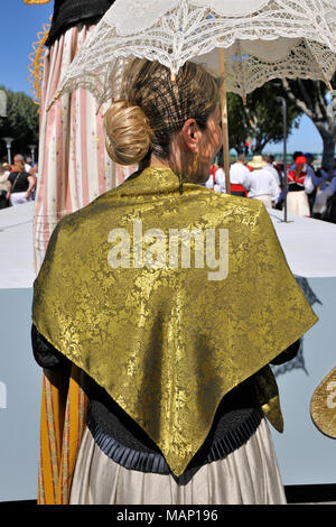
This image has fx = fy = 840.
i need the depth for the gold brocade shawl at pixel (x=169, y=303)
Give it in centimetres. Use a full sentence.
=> From the viewpoint of this photo, the gold brocade shawl at pixel (x=169, y=303) is 137.9 cm away.
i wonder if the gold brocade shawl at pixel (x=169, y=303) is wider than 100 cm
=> Nope.
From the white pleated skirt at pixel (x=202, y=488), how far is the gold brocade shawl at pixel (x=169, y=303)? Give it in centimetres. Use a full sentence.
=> As the crow flies, the white pleated skirt at pixel (x=202, y=488) to the gold brocade shawl at pixel (x=169, y=303) is 32.3 cm.
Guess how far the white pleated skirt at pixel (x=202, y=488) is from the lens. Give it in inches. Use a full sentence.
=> The camera sees the white pleated skirt at pixel (x=202, y=488) at a depth of 56.1 in.
